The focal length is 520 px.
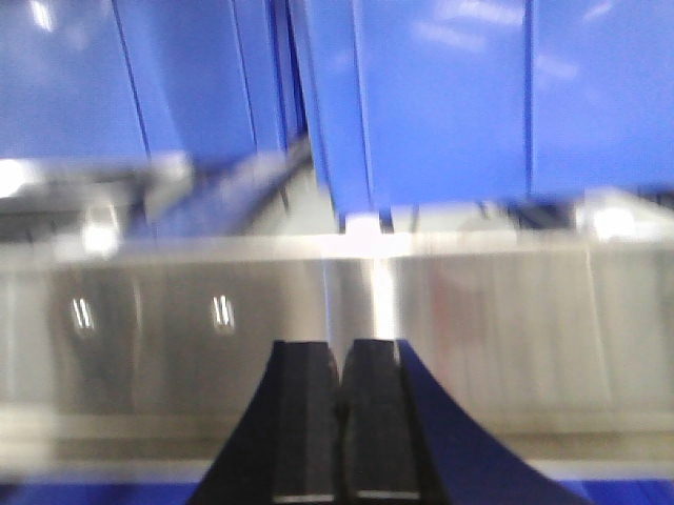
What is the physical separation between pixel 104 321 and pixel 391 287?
0.122 m

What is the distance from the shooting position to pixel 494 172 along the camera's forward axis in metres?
0.298

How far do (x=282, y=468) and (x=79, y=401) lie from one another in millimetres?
194

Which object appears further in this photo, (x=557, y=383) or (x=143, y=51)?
(x=143, y=51)

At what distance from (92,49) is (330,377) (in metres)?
0.462

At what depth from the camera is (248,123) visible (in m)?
0.487

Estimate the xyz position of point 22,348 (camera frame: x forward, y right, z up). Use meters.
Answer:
(0.228, -0.136, -0.049)

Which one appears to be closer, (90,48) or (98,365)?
(98,365)

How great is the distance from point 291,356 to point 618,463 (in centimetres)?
18.4

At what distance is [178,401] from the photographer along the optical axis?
228 mm

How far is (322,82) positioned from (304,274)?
12.0cm

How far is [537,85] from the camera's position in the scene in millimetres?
283

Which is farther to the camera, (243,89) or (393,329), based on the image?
(243,89)

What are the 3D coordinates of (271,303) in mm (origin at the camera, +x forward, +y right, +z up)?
(218, -27, -29)

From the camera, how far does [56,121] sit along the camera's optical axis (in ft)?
1.585

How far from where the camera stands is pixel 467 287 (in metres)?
0.222

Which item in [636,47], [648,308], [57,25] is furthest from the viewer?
[57,25]

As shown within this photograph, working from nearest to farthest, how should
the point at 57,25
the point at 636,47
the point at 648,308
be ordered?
the point at 648,308 → the point at 636,47 → the point at 57,25

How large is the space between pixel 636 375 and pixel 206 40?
1.376ft

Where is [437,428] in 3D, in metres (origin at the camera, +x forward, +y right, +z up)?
(0.082, 0.016, -0.030)

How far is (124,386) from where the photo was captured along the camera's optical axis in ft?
0.742

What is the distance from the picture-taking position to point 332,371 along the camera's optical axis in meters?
0.103

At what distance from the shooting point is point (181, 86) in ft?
1.540
